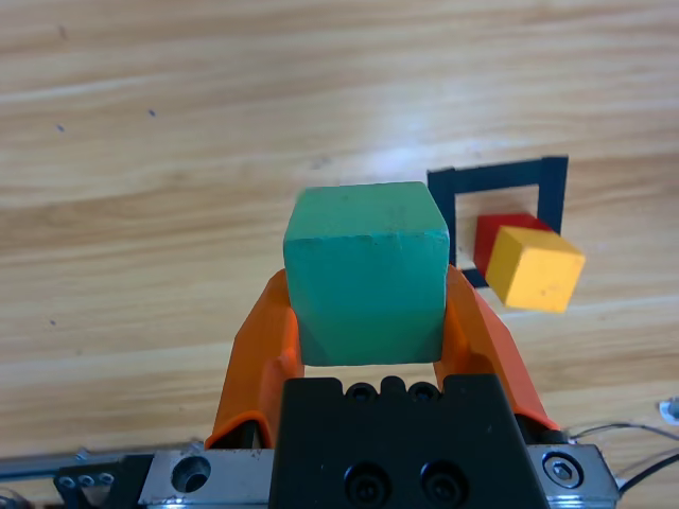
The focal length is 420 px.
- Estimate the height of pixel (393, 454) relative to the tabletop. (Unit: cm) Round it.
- roughly 26 cm
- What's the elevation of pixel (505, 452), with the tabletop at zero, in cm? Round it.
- roughly 26 cm
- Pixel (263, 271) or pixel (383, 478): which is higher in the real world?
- pixel (383, 478)
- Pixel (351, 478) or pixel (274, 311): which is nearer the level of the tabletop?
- pixel (274, 311)
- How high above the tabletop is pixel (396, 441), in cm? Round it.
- roughly 26 cm
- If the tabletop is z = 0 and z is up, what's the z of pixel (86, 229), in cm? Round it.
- roughly 0 cm
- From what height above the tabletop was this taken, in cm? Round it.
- roughly 30 cm
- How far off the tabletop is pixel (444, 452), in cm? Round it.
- roughly 26 cm
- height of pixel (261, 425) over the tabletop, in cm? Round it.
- roughly 24 cm
